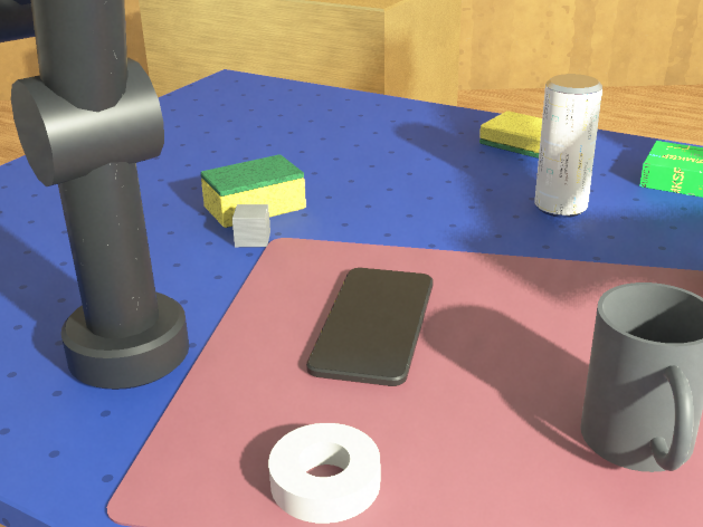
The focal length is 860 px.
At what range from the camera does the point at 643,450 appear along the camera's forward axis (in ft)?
1.769

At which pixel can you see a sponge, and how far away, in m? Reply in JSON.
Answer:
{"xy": [254, 188], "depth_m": 0.857}

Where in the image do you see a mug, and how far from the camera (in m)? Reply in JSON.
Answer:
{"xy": [646, 376], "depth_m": 0.514}

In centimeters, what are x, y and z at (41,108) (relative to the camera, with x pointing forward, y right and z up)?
(53.1, -19.0, 9.5)

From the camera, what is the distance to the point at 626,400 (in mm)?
528

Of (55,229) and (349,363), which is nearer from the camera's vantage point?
(349,363)

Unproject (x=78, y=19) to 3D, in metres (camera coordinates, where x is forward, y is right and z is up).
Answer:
(0.505, -0.159, 0.143)

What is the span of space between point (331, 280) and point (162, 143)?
232 mm

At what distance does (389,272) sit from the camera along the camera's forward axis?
757 millimetres

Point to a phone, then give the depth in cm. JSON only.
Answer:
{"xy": [372, 327], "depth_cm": 68.2}

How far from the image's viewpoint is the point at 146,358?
0.626 meters

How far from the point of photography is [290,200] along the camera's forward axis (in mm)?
883

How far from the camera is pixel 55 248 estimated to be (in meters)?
0.832

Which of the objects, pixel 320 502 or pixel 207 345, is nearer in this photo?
pixel 320 502

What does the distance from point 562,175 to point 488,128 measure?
206 mm

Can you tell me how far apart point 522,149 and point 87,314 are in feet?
1.883

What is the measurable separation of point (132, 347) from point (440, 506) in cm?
24.9

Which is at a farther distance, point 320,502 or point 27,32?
point 27,32

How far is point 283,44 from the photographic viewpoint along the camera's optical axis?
164.7 centimetres

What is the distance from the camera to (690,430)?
0.485m
